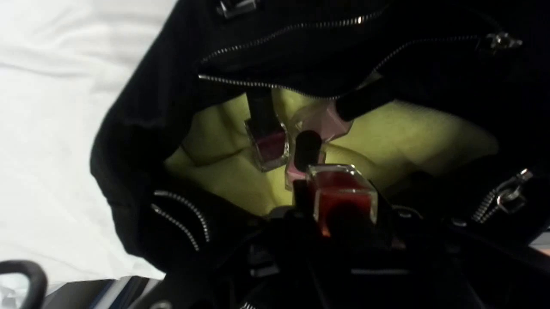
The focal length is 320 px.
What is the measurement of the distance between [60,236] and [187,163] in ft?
0.961

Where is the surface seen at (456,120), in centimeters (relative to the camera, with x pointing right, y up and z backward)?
(13.3, 2.6, -23.4)

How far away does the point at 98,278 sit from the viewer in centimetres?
48.1

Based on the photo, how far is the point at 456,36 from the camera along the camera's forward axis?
0.634 ft

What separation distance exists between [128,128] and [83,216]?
315mm

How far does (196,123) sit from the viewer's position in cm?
26.1

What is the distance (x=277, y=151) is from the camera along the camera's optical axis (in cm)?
24.9

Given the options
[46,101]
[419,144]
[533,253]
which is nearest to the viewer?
[533,253]

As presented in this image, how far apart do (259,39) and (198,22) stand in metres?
0.036

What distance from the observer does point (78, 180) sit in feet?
1.196

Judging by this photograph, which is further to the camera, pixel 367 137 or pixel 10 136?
pixel 10 136

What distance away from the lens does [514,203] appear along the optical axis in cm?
16.7

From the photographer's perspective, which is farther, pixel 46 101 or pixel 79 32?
pixel 46 101

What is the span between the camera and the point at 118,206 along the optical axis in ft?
0.505

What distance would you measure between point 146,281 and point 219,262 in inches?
42.07

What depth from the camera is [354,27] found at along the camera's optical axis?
7.13 inches

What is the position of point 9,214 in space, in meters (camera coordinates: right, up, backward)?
(-0.357, -0.078, -0.422)

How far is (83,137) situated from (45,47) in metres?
0.091

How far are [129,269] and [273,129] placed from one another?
0.344m

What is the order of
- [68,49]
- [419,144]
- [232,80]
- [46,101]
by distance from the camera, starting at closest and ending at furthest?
1. [232,80]
2. [419,144]
3. [68,49]
4. [46,101]

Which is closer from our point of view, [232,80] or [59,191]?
[232,80]

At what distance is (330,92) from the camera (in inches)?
8.62

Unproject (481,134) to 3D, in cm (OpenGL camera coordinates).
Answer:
(15.1, 1.6, -23.3)
